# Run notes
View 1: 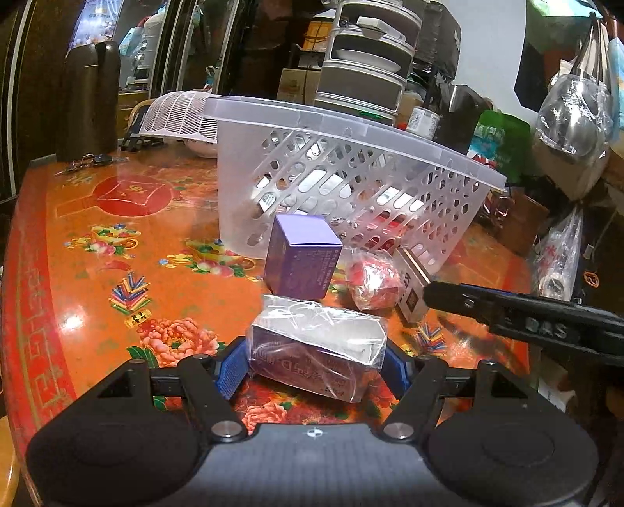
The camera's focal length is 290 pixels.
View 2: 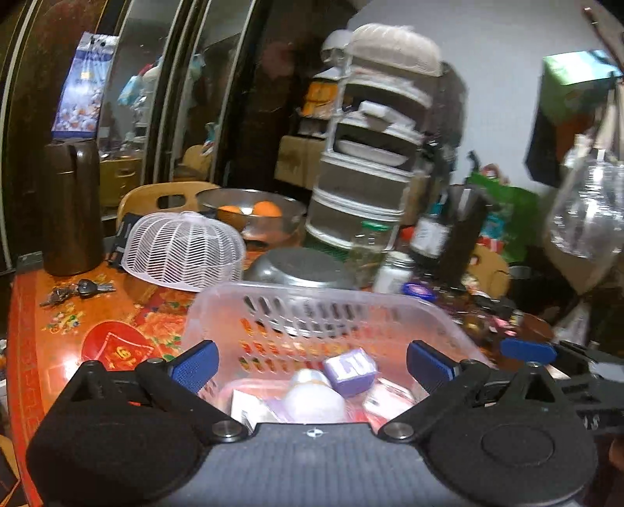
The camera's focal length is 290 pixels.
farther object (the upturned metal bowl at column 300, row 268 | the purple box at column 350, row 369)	the upturned metal bowl
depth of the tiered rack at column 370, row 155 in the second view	61.2 centimetres
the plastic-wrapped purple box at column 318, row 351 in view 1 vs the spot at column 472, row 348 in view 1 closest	the plastic-wrapped purple box at column 318, row 351 in view 1
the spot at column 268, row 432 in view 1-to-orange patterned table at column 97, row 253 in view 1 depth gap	15.1 centimetres
